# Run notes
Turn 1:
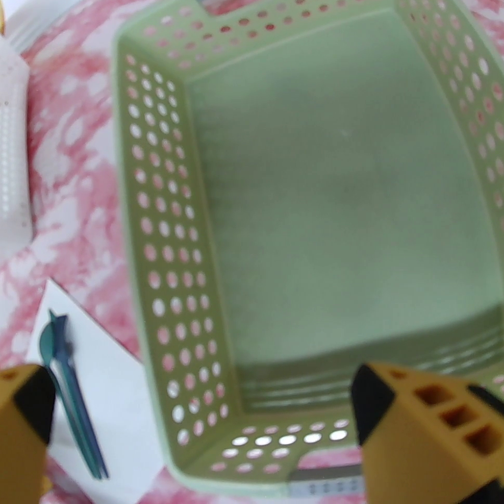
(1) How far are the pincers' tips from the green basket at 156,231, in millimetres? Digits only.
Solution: 115
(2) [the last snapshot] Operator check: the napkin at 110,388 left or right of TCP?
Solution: left
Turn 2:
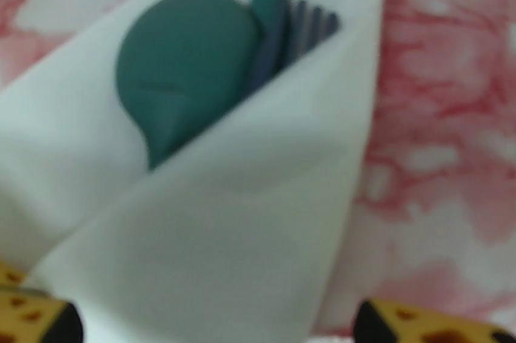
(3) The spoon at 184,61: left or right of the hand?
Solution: left
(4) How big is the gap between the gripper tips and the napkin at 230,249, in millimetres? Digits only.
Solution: 24
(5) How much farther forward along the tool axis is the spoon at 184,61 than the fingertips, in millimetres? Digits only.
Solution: 45
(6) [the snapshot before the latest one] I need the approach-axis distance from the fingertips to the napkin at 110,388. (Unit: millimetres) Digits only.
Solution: 117
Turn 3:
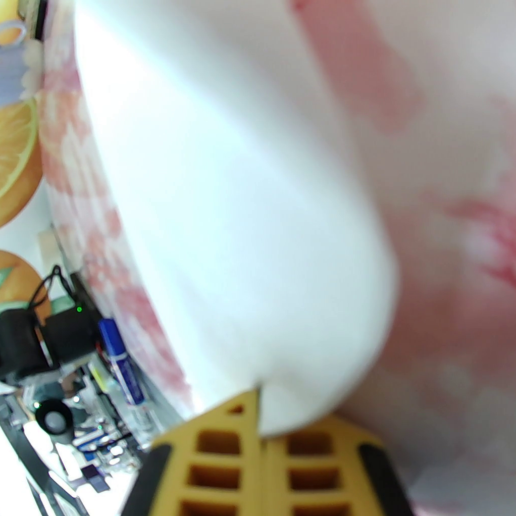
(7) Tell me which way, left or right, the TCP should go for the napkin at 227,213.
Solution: left
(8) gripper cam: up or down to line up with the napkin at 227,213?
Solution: up
